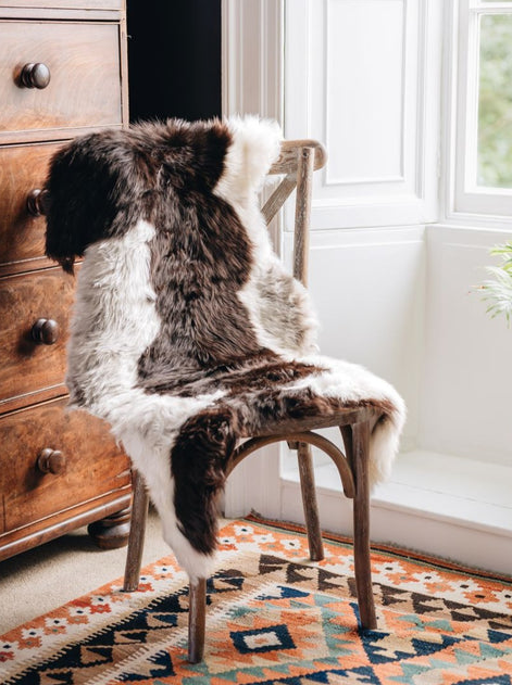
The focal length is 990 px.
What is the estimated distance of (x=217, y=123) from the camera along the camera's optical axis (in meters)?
2.21

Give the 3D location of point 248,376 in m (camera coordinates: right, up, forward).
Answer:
(-0.02, -0.07, 2.03)

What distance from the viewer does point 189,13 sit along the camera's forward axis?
2.72 m

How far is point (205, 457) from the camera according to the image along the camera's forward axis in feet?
5.89

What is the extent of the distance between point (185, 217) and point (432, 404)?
1.20 m

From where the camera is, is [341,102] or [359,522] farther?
[341,102]

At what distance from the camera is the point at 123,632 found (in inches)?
83.1

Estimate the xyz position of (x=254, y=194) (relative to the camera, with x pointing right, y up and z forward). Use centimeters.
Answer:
(0, 34, 226)

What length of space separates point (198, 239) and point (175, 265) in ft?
0.27

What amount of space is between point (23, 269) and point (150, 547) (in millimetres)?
826

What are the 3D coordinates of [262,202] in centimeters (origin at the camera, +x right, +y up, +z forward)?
(2, 38, 266)

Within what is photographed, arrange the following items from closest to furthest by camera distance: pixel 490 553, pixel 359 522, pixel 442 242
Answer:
pixel 359 522 < pixel 490 553 < pixel 442 242

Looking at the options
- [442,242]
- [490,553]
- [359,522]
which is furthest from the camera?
[442,242]

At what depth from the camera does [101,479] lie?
2.45 meters

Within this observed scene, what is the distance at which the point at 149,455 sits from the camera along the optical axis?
183 cm

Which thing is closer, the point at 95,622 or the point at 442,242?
the point at 95,622

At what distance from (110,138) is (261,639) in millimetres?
1095

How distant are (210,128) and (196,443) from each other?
782 mm

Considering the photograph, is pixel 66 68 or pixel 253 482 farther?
pixel 253 482

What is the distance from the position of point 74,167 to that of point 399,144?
115 cm

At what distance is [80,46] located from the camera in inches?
86.9

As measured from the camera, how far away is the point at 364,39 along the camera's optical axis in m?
2.73

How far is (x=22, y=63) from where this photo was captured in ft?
6.84
